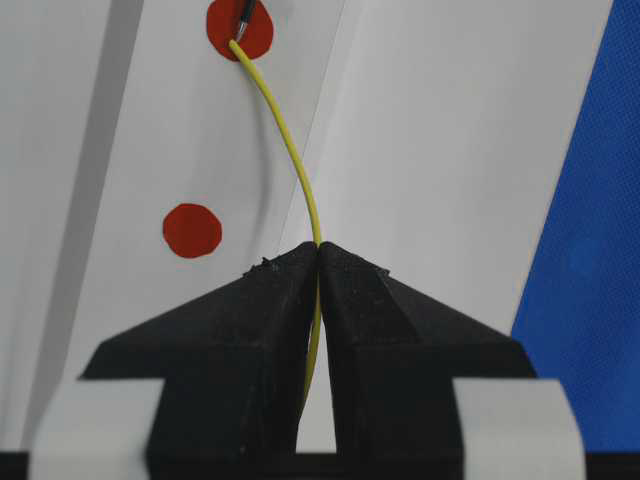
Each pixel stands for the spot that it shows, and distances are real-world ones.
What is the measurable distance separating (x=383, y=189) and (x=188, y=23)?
0.080 meters

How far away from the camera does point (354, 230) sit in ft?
0.694

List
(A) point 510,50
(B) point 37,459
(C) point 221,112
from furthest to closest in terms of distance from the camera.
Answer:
(A) point 510,50 → (C) point 221,112 → (B) point 37,459

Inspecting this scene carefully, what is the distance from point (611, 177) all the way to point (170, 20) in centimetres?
15.5

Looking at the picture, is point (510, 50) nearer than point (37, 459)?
No

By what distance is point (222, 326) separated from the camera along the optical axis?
0.084 m

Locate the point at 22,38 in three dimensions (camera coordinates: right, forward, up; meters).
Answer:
(-0.086, 0.190, 0.059)

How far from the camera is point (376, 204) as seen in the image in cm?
21.1

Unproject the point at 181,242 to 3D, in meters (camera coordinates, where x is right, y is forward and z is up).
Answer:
(-0.037, 0.184, -0.002)

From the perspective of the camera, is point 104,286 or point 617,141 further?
point 617,141

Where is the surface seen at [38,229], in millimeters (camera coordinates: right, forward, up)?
(-85, 201, 2)

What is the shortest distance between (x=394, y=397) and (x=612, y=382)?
19.7cm

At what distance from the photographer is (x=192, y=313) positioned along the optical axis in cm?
9.1

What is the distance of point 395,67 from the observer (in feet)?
0.668

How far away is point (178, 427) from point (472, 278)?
0.552 ft

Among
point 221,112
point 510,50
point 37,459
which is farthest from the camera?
point 510,50

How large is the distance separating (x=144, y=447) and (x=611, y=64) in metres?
0.207

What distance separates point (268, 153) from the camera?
18.2cm

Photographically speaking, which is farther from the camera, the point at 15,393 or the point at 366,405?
the point at 15,393

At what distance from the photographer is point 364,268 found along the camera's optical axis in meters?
0.129

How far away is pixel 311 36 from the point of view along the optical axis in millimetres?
179

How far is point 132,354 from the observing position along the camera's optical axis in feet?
0.244

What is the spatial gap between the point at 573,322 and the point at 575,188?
0.049m
